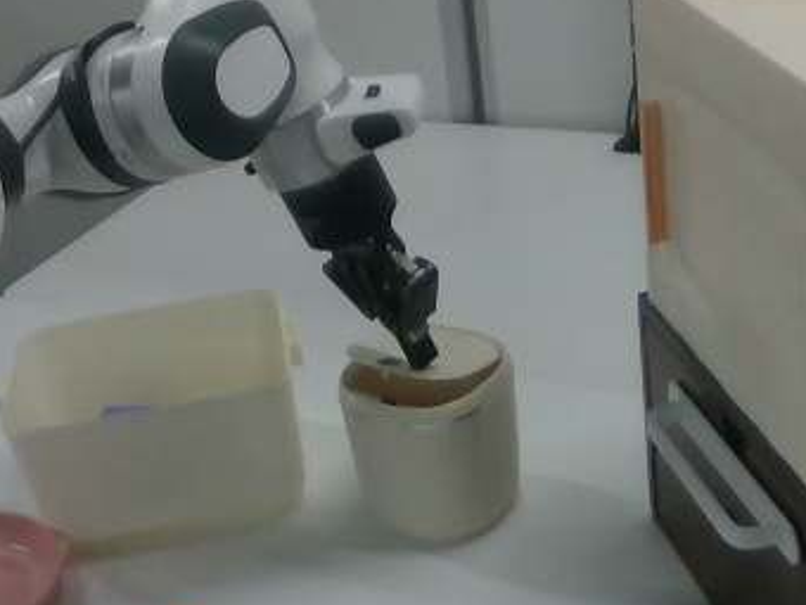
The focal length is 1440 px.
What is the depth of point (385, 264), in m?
1.036
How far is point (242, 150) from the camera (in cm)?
91.4
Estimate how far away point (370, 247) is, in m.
1.034
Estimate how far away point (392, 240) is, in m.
1.037
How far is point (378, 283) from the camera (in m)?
1.058
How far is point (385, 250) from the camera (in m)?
1.030
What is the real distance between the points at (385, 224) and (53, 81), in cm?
24.6
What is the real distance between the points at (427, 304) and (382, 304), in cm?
3.4
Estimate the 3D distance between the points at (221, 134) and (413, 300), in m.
0.207
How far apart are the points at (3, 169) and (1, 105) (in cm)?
4.7
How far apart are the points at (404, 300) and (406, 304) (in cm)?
0.4
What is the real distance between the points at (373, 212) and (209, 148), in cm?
16.2
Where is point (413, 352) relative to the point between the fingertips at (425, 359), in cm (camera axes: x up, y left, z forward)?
0.4, 0.9, -1.7
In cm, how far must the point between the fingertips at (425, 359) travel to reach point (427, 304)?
6.2
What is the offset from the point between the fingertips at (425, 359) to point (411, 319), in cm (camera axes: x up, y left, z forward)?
2.6, 1.0, -6.0
